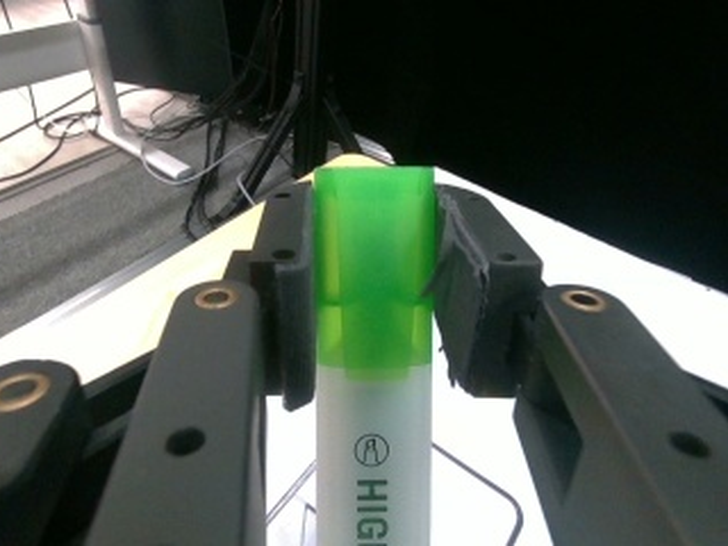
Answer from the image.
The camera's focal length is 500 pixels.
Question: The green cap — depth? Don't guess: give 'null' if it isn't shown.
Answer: 0.09 metres

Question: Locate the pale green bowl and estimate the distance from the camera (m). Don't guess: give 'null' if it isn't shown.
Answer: null

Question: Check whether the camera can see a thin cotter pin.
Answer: no

